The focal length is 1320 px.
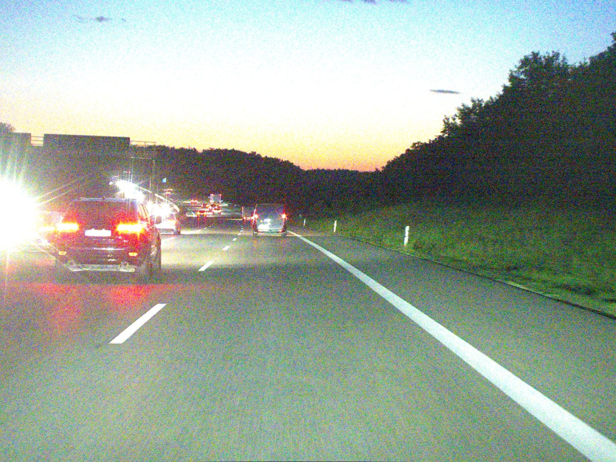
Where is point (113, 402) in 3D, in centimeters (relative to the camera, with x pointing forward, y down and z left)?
(1046, 136, 154)

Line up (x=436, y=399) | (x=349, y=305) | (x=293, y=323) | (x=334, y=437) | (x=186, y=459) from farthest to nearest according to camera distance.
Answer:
1. (x=349, y=305)
2. (x=293, y=323)
3. (x=436, y=399)
4. (x=334, y=437)
5. (x=186, y=459)

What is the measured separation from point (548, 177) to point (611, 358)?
48983 millimetres

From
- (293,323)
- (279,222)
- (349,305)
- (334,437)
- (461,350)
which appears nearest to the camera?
(334,437)

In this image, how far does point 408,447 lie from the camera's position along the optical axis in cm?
861

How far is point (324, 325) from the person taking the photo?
17.5m

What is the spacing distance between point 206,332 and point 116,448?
26.1ft

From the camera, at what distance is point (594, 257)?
3801 centimetres

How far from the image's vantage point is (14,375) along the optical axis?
39.3ft

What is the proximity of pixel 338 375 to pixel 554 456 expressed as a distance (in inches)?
164

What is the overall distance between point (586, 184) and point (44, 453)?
158 ft

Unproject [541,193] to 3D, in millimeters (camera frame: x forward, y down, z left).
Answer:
(60433, -1680, -10649)

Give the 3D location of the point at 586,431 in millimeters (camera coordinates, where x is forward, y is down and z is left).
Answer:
(9327, 1403, -1965)

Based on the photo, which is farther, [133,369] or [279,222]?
[279,222]

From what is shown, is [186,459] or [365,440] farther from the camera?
[365,440]

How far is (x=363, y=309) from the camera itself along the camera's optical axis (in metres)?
20.5

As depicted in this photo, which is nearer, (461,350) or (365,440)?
(365,440)

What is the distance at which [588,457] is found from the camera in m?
8.23

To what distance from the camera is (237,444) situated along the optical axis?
8.70 metres

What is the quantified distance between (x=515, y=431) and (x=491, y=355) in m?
4.84

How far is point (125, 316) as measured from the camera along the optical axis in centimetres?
1836

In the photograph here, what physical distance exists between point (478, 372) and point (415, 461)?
4657 millimetres

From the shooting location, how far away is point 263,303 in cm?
2148
